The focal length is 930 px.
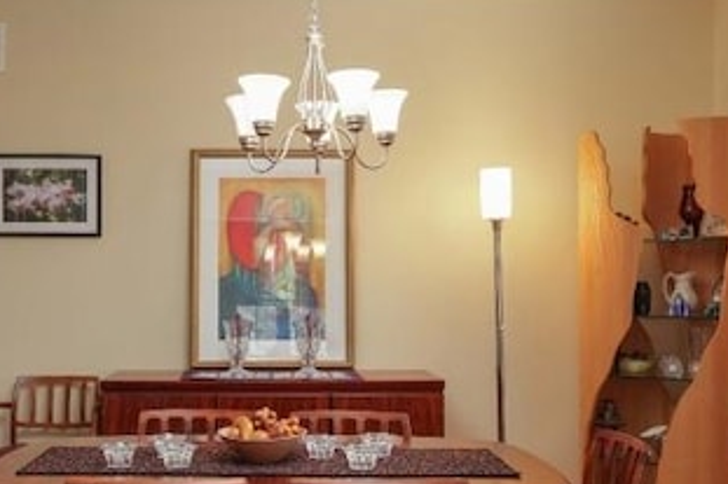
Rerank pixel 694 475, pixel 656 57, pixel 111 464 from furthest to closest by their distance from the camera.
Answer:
pixel 656 57 → pixel 694 475 → pixel 111 464

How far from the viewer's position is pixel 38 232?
14.7 ft

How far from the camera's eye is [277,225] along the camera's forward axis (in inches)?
179

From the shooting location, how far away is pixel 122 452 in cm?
258

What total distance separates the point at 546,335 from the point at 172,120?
7.01 feet

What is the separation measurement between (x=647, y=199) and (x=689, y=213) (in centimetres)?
28

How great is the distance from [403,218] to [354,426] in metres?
1.31

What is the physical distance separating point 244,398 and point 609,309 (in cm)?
168

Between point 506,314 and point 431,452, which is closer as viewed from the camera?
point 431,452

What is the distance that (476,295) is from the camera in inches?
183

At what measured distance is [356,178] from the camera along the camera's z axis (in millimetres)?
4617

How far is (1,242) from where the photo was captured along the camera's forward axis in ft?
14.7

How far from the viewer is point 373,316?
4.59 meters

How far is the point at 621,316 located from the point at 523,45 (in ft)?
4.75

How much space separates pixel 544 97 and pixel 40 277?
8.69ft

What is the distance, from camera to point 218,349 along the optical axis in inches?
176

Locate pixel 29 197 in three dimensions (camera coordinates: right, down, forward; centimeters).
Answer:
(-166, -22, 448)

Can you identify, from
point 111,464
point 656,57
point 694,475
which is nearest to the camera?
point 111,464

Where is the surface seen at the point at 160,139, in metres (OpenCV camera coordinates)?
(-1.01, -0.51, 4.56)

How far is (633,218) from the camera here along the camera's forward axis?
4.67 metres

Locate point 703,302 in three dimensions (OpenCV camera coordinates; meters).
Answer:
(1.53, 0.28, 4.36)

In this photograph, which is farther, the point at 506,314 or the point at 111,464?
the point at 506,314

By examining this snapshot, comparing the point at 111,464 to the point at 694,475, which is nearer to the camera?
the point at 111,464
